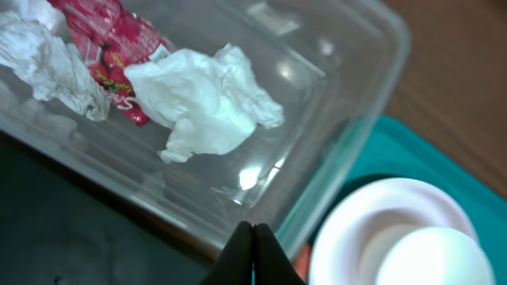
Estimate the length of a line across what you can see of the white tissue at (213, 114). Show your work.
True size ≈ 9.3 cm
Edges: (185, 49), (229, 150)
Size in pixels = √((229 - 185)² + (150 - 49)²) = 110 px
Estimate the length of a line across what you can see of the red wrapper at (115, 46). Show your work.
True size ≈ 5.9 cm
Edges: (88, 67), (148, 23)
Size in pixels = √((148 - 88)² + (67 - 23)²) = 74 px
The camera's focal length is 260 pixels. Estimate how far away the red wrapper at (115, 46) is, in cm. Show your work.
Depth = focal length · true size / size in pixels = 260 · 5.9 / 74 = 20.7 cm
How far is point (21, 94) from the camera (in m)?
0.224
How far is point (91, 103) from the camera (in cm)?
19.9
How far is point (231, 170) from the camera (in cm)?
24.9
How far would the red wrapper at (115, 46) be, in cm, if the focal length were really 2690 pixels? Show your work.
Depth = focal length · true size / size in pixels = 2690 · 5.9 / 74 = 214.5 cm
